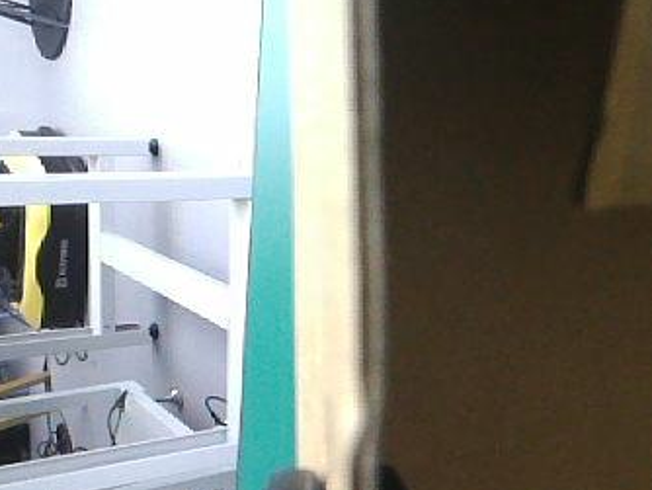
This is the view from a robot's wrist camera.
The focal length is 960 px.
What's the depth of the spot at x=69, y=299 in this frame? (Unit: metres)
roughly 3.614 metres
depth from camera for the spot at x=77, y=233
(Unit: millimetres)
roughly 3563 millimetres
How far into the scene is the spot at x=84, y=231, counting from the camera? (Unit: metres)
roughly 3.571 metres
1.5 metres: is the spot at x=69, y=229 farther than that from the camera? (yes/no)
yes
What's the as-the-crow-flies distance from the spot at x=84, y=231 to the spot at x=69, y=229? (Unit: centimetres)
roughly 5.7 centimetres
